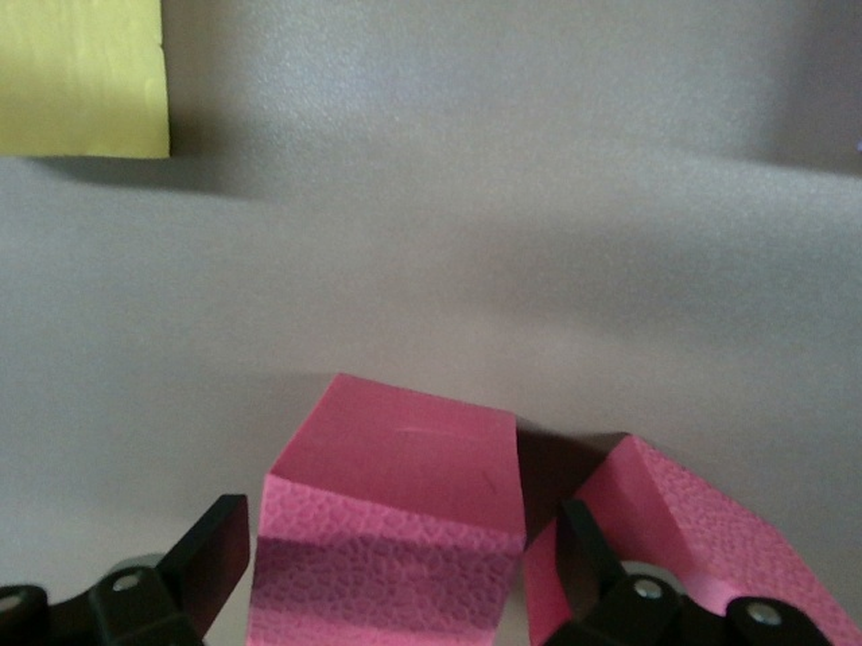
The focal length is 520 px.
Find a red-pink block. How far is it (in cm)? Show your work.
Pixel: (391, 537)
Opposite edges: (263, 506), (522, 535)
Size in the image = sqrt((522 - 263)^2 + (535 - 506)^2) = 261 px
Real size: about 5.7 cm
Distance = focal length * real size / size in the image = 520 * 5.7 / 261 = 11.4 cm
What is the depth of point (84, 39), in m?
0.12
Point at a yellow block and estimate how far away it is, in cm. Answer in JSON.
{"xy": [82, 61], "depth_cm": 12.0}
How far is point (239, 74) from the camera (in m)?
0.15
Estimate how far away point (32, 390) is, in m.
0.19
